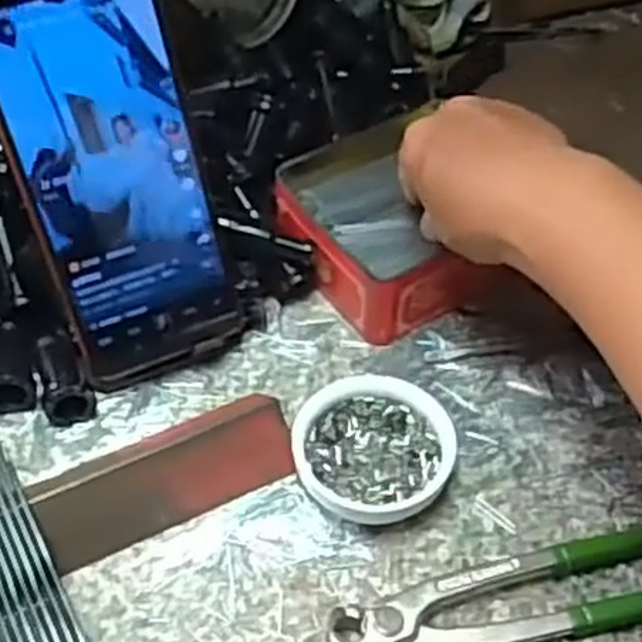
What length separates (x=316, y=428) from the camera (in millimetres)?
438

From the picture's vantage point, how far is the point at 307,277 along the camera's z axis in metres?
0.507

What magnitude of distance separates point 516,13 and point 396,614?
0.520 m

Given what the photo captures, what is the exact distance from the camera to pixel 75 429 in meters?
0.456

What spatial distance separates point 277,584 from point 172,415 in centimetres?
10.7

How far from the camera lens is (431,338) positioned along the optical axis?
49.5 cm

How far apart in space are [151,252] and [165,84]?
0.073 m

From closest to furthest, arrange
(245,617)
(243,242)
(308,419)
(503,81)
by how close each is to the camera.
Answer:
(245,617) < (308,419) < (243,242) < (503,81)

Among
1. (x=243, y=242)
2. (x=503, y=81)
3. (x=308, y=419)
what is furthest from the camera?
(x=503, y=81)

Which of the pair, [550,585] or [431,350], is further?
[431,350]

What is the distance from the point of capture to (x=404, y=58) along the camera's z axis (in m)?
0.658

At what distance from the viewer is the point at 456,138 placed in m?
0.422

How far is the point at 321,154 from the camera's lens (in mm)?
528

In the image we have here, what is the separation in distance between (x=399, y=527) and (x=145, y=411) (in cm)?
13.9

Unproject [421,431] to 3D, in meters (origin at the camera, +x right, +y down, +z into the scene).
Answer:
(0.048, 0.053, 0.435)

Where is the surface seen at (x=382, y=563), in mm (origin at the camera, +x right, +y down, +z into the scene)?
(28, 109, 408)

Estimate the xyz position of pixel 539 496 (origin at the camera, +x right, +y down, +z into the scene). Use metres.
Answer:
(0.104, 0.084, 0.432)

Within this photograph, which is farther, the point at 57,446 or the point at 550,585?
the point at 57,446

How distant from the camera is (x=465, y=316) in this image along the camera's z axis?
0.508 metres

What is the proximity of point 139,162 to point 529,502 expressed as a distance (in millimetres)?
233

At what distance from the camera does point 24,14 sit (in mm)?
387

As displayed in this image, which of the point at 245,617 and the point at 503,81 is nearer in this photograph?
the point at 245,617

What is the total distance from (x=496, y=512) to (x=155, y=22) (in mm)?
257
